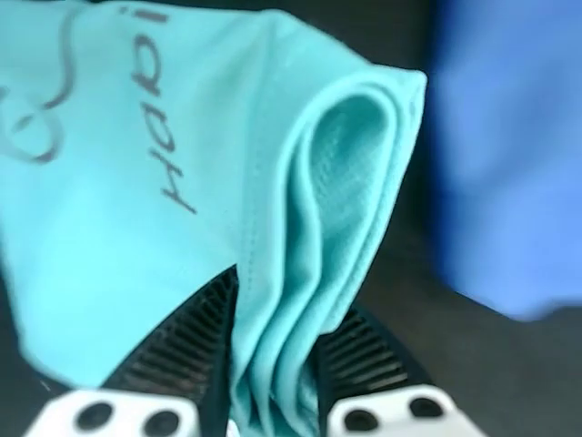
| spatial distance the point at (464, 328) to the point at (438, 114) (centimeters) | 11.6 |
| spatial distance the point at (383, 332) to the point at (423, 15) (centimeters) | 12.3 |
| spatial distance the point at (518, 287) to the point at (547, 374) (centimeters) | 9.8 |
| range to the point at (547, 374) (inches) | 8.7 |
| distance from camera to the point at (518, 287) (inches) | 6.3 |
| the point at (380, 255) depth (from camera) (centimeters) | 19.7 |
